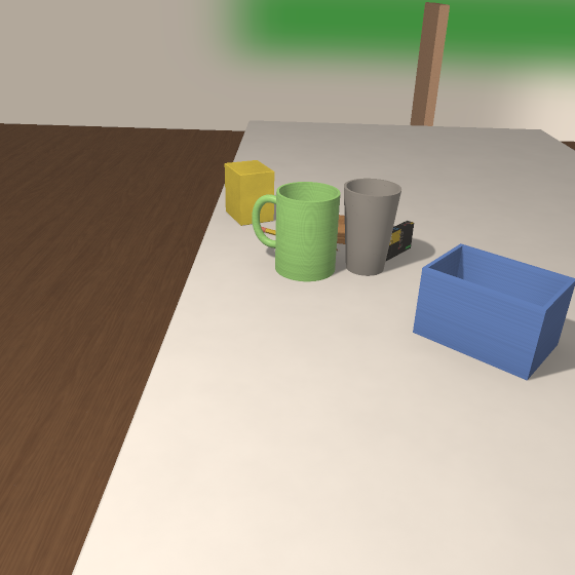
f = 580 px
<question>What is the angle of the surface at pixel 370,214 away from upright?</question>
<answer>6°</answer>
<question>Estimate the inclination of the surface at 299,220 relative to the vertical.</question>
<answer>0°</answer>
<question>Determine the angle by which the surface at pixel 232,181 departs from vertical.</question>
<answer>0°</answer>
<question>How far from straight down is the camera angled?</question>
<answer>62°</answer>
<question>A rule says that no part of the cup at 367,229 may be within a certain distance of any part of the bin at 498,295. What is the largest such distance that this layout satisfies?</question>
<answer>9.3 cm</answer>
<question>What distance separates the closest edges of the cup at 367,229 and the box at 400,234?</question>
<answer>0.7 cm</answer>
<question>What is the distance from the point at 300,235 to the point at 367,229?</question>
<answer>7.9 cm</answer>
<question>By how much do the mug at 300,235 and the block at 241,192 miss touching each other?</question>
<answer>10.3 cm</answer>
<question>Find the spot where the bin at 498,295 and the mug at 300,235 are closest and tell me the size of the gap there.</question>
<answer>13.9 cm</answer>
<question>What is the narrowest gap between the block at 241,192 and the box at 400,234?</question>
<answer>18.7 cm</answer>
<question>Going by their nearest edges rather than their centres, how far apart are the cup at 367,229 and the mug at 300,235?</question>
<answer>0.5 cm</answer>
